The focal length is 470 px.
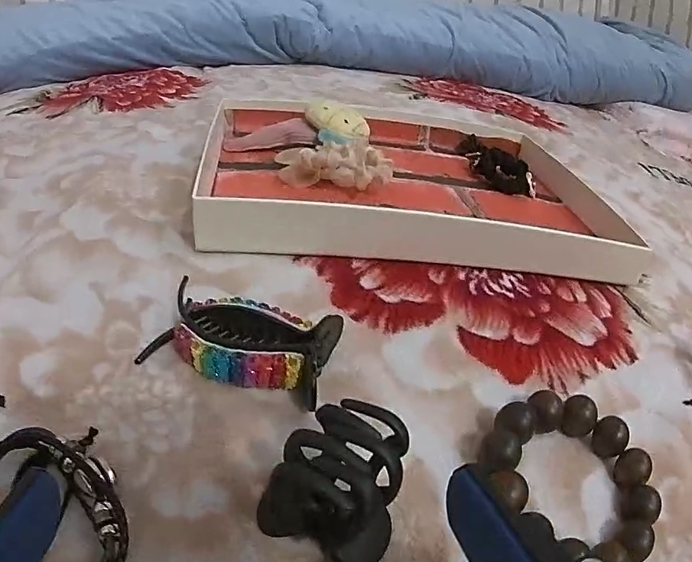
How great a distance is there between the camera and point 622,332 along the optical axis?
0.28 meters

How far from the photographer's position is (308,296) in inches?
9.86

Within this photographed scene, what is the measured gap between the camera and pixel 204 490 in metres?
0.15

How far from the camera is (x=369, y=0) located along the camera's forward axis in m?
0.84

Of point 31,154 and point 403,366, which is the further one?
point 31,154

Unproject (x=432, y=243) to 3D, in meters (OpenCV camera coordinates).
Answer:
(0.052, -0.023, 0.280)

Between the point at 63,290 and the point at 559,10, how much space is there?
157.5cm

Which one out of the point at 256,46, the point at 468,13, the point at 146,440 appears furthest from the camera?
the point at 468,13

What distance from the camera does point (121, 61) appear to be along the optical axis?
0.69 m

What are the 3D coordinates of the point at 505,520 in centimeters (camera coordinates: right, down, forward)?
(3.5, 4.7, 8.4)

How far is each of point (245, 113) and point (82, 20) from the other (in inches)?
20.40

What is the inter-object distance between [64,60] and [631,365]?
0.87 meters

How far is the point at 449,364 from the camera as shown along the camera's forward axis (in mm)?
225

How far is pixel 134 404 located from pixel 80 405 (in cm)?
2.4

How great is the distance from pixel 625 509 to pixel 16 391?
0.27 m

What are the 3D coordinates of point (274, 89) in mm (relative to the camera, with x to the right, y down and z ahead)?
(-89, -267, 614)

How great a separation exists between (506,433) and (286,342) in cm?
10.0

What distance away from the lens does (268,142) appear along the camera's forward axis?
0.40m

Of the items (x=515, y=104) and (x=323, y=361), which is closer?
(x=323, y=361)

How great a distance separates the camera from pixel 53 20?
65.0cm

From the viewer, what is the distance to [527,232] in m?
0.28

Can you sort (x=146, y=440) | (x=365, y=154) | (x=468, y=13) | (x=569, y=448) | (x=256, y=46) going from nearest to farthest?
1. (x=146, y=440)
2. (x=569, y=448)
3. (x=365, y=154)
4. (x=256, y=46)
5. (x=468, y=13)

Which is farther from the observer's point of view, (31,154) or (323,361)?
(31,154)
